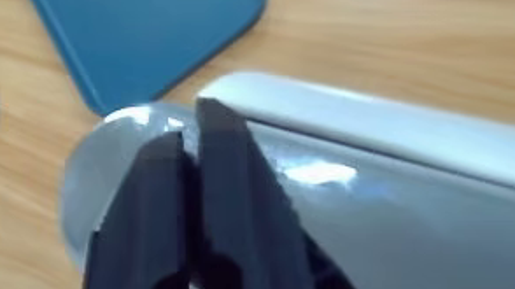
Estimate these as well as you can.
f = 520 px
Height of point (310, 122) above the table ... 22.4 cm
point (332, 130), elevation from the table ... 22.4 cm
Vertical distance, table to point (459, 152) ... 21.9 cm
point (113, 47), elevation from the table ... 0.0 cm
